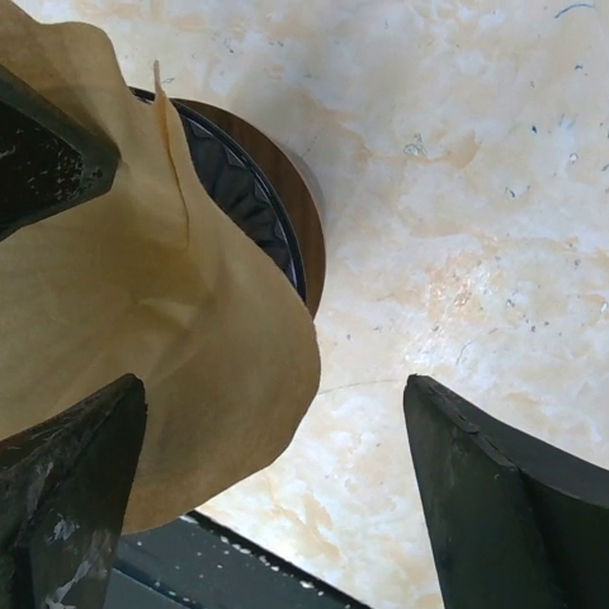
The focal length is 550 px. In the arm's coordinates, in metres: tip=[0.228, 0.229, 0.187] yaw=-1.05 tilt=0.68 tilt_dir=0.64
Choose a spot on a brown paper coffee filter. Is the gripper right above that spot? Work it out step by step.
Brown paper coffee filter: pixel (166, 291)
Where the gripper would land: (277, 383)
Offset right in the picture ≈ -0.030 m
Offset up in the picture ≈ 0.025 m
Picture right, in the arm's axes = (cos(yaw), sin(yaw)) = (cos(-1.05), sin(-1.05)) = (0.498, -0.867)
Picture up, in the arm's axes = (-sin(yaw), cos(yaw)) = (0.867, 0.498)
Move = offset right × picture right + offset up × picture up = -0.030 × (0.498, -0.867) + 0.025 × (0.867, 0.498) = (0.007, 0.038) m
Goal = tip + move = (0.228, 0.229) + (0.007, 0.038) = (0.235, 0.267) m
Distance to move = √(0.007² + 0.038²) = 0.039 m
Lined up (within 0.02 m)? 0.039 ≥ 0.02, so no
